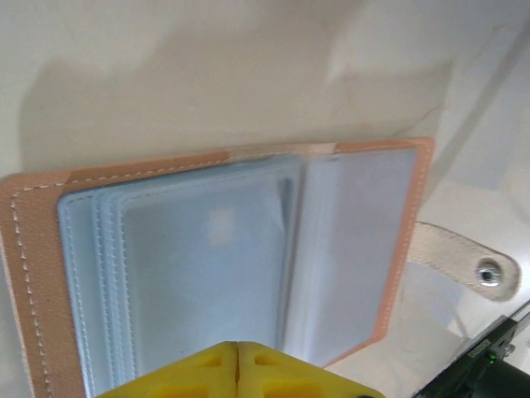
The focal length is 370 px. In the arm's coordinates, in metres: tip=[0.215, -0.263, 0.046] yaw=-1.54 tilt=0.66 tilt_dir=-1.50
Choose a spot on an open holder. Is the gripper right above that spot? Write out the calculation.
Open holder: at (35, 271)
Going straight down, the gripper lands at: (199, 323)
Gap right in the image: about -0.036 m
Gap up in the image: about 0.029 m
Image right, in the arm's axes = (cos(yaw), sin(yaw)) = (cos(-1.54), sin(-1.54)) = (0.031, -1.000)
Image up, in the arm's axes = (-sin(yaw), cos(yaw)) = (1.000, 0.031)
Move = gap right * image right + gap up * image up = -0.036 * (0.031, -1.000) + 0.029 * (1.000, 0.031) = (0.028, 0.037) m
New position = tip + move = (0.215, -0.263) + (0.028, 0.037) = (0.243, -0.226) m
Distance to move = sqrt(0.028^2 + 0.037^2) = 0.046 m
Lined up (within 0.02 m)? 0.046 >= 0.02, so no
